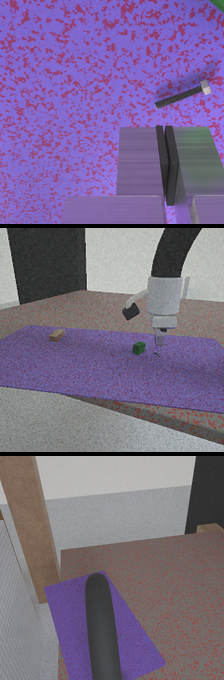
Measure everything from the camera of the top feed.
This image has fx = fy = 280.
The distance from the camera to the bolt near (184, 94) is 12.5 centimetres.
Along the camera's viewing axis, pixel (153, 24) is 11.2 centimetres out.
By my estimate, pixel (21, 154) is 15.8 centimetres from the camera.
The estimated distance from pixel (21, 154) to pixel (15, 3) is 8.0 centimetres.
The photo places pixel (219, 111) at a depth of 13.5 centimetres.
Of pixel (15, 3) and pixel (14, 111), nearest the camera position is pixel (15, 3).
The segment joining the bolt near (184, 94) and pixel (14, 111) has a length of 8.1 centimetres.
